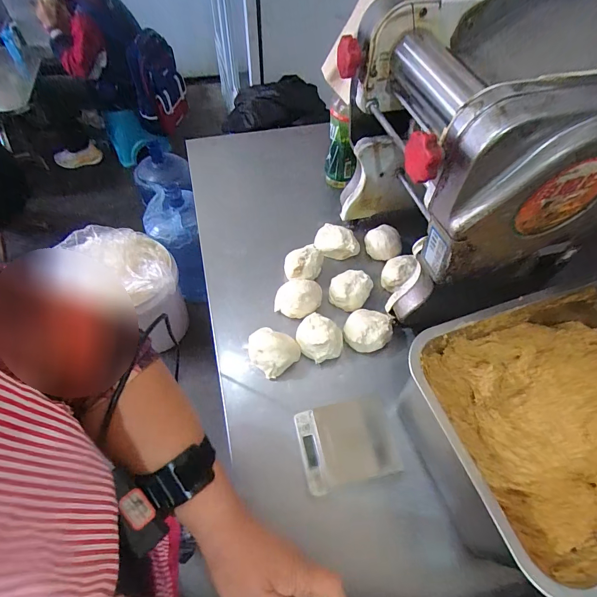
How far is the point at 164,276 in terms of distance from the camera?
106.7 cm

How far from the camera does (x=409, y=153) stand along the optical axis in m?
0.35

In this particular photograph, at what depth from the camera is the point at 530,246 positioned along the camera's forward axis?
423mm

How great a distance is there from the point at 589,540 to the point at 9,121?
224.7cm

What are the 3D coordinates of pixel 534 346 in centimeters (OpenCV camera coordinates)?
(30.9, 6.2, 47.1)

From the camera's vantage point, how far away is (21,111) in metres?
1.81

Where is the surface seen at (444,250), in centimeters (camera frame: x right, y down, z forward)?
(15.8, -5.2, 38.9)

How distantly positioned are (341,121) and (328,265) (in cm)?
26.7

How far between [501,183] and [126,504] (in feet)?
1.40

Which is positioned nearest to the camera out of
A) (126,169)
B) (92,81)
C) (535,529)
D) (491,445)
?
(535,529)

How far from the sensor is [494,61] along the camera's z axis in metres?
0.48

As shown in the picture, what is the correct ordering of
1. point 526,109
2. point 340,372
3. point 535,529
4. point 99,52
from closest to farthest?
point 526,109 < point 535,529 < point 340,372 < point 99,52

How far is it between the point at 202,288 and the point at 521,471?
1.19m

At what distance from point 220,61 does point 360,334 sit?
1697mm

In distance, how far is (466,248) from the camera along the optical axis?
37.6cm

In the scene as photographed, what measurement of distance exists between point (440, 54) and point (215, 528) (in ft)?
1.95

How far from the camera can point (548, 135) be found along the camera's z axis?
0.31 m

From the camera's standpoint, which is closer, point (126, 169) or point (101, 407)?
point (101, 407)

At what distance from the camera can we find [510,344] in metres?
0.47

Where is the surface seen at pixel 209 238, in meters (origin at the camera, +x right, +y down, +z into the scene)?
(-0.275, -0.185, 1.109)

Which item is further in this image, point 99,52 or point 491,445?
point 99,52

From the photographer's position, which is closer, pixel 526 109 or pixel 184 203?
pixel 526 109

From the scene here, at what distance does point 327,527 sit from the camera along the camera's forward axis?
453mm
